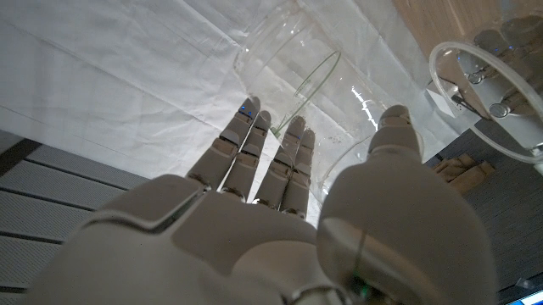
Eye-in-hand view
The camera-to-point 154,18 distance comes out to 0.446 metres.
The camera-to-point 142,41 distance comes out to 0.467 metres.
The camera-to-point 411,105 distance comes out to 0.698 metres.
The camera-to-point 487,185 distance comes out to 1.312 metres.
